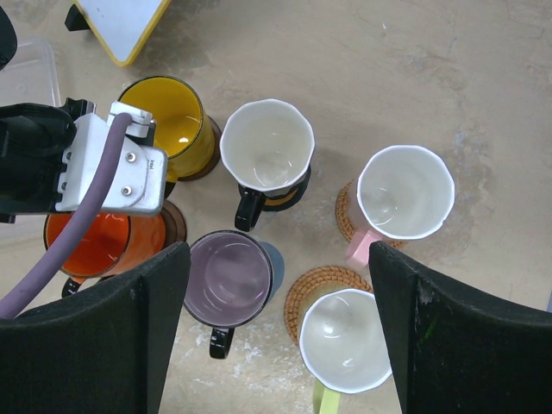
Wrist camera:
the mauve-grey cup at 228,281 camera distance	39 cm
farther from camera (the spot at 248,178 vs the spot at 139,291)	The spot at 248,178
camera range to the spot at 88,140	19 cm
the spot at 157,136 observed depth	41 cm
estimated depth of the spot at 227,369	39 cm
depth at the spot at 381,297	13 cm
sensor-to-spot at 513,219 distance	40 cm
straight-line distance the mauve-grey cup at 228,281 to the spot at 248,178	12 cm
